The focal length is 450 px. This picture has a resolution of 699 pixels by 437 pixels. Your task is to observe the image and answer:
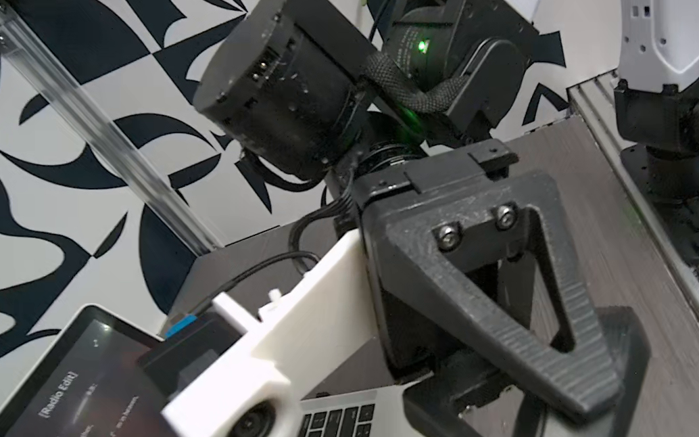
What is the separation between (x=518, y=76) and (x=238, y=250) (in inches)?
26.77

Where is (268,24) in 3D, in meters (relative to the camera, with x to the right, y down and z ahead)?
(-0.030, -0.074, 0.202)

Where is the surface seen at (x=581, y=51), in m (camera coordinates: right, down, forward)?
(0.372, -0.252, 0.673)

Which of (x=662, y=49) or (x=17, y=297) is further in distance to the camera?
(x=17, y=297)

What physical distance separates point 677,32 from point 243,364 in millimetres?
392

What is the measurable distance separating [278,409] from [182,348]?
1.42 inches

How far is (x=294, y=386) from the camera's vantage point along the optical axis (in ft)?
0.55

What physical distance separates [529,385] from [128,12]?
31.25 inches

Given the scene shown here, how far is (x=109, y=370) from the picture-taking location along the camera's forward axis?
439mm

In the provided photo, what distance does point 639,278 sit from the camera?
1.309 feet

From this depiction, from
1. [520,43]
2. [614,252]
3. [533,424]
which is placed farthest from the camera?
[614,252]

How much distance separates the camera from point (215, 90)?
0.20 metres

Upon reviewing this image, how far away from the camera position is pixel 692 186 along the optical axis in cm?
40.2

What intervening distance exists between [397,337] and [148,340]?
0.36m

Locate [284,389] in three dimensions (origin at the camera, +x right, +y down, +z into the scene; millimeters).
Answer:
(-19, 52, 155)

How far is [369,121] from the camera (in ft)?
0.78

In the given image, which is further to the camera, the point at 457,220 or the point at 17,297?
the point at 17,297

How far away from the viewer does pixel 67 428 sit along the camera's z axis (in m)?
0.40

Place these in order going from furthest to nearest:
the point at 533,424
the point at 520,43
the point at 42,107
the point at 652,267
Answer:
the point at 42,107
the point at 652,267
the point at 520,43
the point at 533,424

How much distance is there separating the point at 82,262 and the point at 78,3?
342 mm

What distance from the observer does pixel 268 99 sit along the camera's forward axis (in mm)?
200

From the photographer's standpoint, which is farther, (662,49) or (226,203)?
(226,203)

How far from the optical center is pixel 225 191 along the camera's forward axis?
90.3 centimetres
